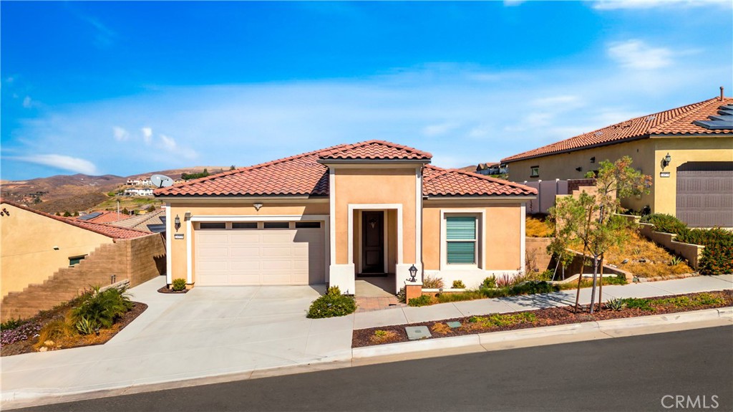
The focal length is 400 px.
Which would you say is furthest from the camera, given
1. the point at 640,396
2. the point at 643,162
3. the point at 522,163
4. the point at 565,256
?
the point at 522,163

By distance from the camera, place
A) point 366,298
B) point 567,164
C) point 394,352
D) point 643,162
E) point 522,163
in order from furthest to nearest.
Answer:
point 522,163 → point 567,164 → point 643,162 → point 366,298 → point 394,352

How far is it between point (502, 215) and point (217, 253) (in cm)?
943

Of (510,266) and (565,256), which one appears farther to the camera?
(510,266)

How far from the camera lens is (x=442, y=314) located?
32.1 feet

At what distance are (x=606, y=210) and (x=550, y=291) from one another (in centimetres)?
340

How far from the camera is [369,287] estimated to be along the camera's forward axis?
12.7 m

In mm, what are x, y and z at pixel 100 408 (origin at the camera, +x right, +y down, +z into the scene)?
(-4141, 3155, 6242)

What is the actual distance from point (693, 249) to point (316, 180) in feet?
40.2

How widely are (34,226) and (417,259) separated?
47.9 feet

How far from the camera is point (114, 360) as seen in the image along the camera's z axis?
803cm

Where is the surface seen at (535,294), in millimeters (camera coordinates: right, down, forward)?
(4669, 2448, 11055)

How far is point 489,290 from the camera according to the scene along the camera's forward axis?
37.1ft

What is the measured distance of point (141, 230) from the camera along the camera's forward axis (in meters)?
18.1

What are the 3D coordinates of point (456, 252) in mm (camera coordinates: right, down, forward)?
(2884, 1494, 12867)

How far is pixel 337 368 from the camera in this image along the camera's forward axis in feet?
23.7

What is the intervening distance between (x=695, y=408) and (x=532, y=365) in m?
2.16

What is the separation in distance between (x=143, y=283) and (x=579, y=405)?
1390 cm

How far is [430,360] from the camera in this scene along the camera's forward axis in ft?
24.2

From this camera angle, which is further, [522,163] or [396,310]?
[522,163]

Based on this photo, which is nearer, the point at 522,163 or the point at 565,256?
the point at 565,256

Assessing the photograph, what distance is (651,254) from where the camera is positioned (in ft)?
44.3

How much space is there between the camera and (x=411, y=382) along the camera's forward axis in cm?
648
